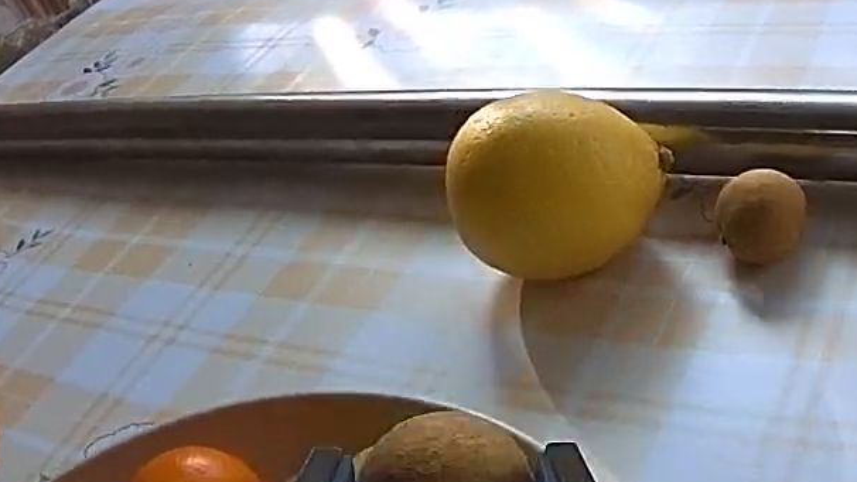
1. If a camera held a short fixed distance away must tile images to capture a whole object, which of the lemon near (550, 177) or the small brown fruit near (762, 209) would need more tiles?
the lemon
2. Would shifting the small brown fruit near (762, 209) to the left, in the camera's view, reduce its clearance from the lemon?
yes
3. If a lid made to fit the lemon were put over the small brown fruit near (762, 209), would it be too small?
no
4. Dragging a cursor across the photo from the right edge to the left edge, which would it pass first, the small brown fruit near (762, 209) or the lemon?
the small brown fruit
